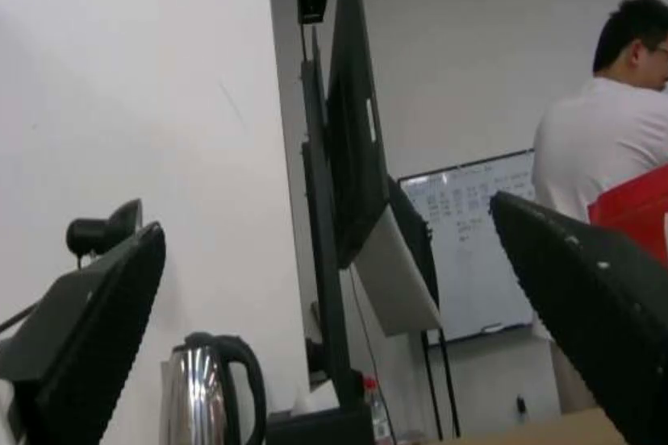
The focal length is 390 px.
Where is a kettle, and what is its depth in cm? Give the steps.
Position in the image: (209, 401)
Edges: (161, 401), (265, 401)
Size in the image = 265 − 161 = 104 px
True size ≈ 21.6 cm
Depth = focal length × true size ÷ size in the image = 390 × 21.6 ÷ 104 = 81.0 cm
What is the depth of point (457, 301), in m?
2.81
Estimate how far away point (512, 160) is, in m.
2.93
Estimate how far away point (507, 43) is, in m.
3.17
